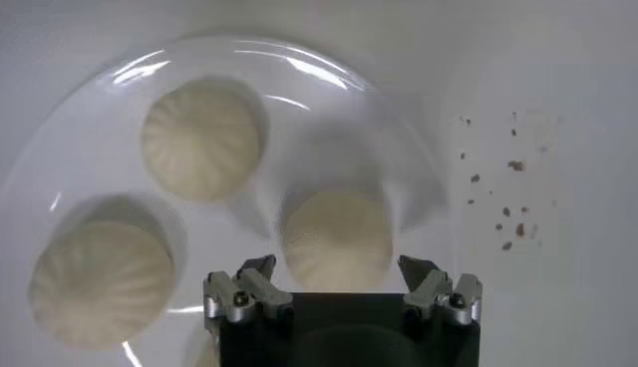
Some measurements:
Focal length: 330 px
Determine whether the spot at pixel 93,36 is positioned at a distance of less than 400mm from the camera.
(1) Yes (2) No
(1)
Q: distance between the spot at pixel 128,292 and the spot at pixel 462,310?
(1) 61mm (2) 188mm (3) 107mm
(2)
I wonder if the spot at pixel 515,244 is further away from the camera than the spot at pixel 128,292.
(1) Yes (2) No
(1)
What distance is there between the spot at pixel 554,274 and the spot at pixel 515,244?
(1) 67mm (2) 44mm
(2)
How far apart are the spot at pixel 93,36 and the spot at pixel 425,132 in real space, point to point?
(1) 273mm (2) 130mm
(1)
